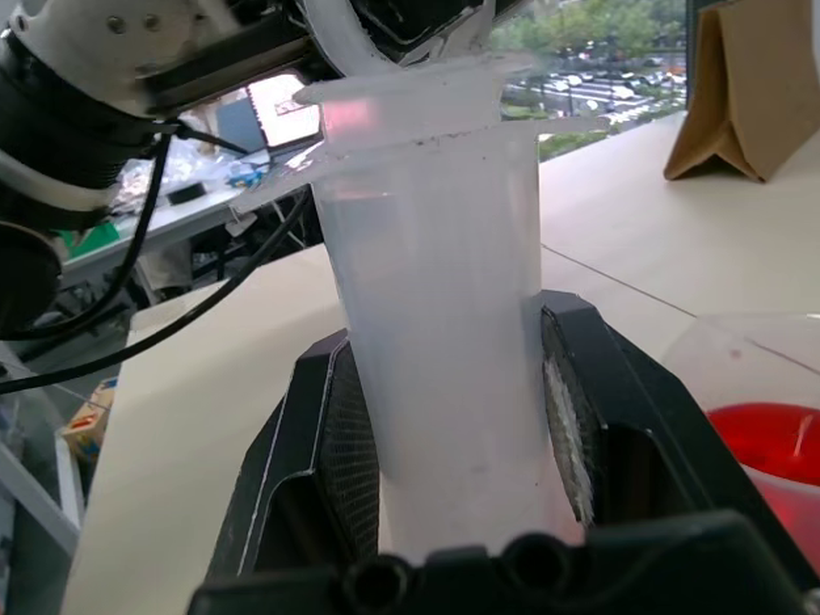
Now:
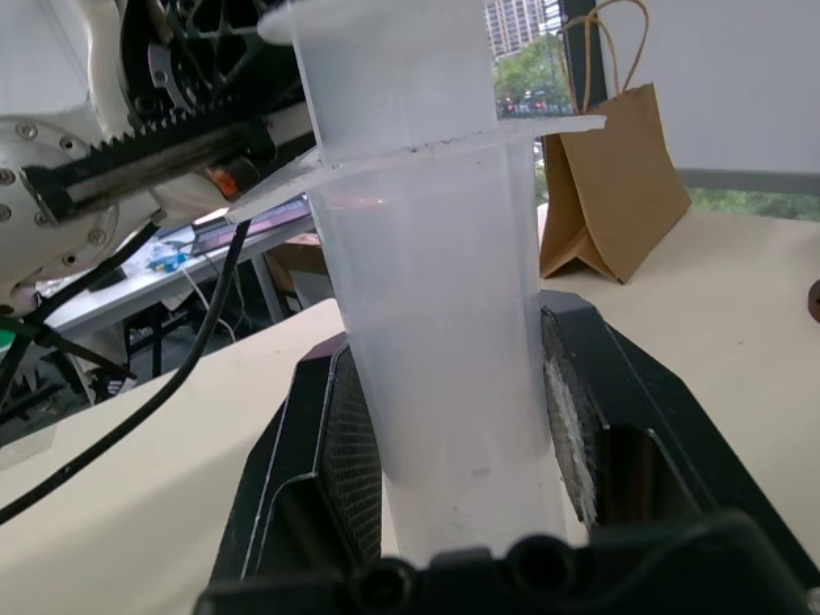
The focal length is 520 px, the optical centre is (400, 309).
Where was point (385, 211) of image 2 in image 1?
moved
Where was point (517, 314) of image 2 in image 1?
moved
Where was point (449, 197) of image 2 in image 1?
moved
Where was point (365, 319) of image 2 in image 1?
moved
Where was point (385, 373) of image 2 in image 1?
moved
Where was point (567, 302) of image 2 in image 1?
on the gripper
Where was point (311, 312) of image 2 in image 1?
hidden
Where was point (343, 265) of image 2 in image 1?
moved
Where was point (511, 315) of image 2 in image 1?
moved
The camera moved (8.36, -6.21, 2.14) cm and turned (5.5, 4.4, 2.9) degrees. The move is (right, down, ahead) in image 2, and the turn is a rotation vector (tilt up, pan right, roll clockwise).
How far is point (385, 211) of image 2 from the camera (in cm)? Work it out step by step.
Match in image 1: it moved, so can't triangulate
Estimated depth ~ 7.5 cm
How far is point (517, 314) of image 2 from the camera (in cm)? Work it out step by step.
Match in image 1: it moved, so can't triangulate
Estimated depth ~ 8.2 cm
